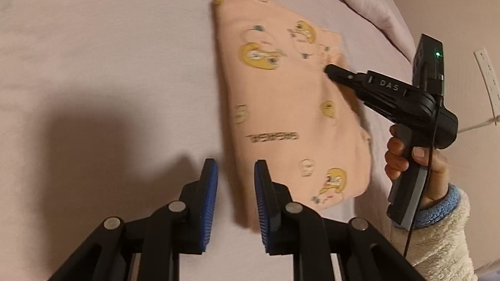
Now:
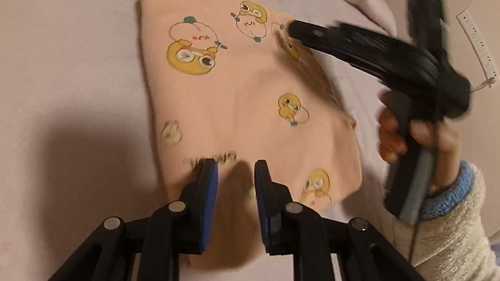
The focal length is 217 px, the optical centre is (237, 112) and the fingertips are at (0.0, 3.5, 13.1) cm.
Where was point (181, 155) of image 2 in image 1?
[247, 132]
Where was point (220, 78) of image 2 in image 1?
[280, 79]
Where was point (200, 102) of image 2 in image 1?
[264, 95]
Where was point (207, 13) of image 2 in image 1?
[272, 25]
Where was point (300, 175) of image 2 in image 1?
[324, 170]
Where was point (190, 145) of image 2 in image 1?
[255, 126]
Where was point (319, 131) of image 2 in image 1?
[344, 136]
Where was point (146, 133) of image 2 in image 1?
[218, 113]
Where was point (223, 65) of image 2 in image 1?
[283, 67]
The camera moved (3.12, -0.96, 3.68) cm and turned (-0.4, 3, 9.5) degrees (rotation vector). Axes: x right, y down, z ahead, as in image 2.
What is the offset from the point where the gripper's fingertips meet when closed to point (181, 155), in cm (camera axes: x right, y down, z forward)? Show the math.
Match in image 1: (247, 132)
Lens distortion: small
Corrected for the turn = (247, 132) rotated by (0.4, -3, -9.5) degrees = (239, 129)
Parallax in x = 239 - 181 = 58 px
Pixels from centre = 239 - 237 = 2 px
Depth = (focal length * move right - pixels from centre * move ahead) / parallax = (217 * 3.12 - 2 * 3.68) / 58 = (677.04 - 7.36) / 58 = 669.68 / 58 = 11.5 cm
Right of the camera = (x - centre x) * depth / focal length = (181 - 237) * 11.5 / 217 = -3.0 cm
Down from the camera = (y - centre y) * depth / focal length = (155 - 112) * 11.5 / 217 = 2.3 cm
Offset = (right, down, depth) - fingertips = (-3.0, 2.3, 11.5) - (0.0, 3.5, 13.1) = (-3.0, -1.2, -1.6) cm
Between the fingers? maybe
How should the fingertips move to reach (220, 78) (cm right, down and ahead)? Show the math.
Match in image 1: (280, 79)
Lens distortion: small
Corrected for the turn = (280, 79) rotated by (0.4, -3, -9.5) degrees = (262, 72)
Parallax in x = 262 - 220 = 42 px
Pixels from centre = 262 - 237 = 25 px
Depth = (focal length * move right - pixels from centre * move ahead) / parallax = (217 * 3.12 - 25 * 3.68) / 42 = (677.04 - 92) / 42 = 585.04 / 42 = 13.9 cm
Right of the camera = (x - centre x) * depth / focal length = (220 - 237) * 13.9 / 217 = -1.1 cm
Down from the camera = (y - centre y) * depth / focal length = (78 - 112) * 13.9 / 217 = -2.2 cm
Offset = (right, down, depth) - fingertips = (-1.1, -2.2, 13.9) - (0.0, 3.5, 13.1) = (-1.1, -5.7, 0.8) cm
Between the fingers? no
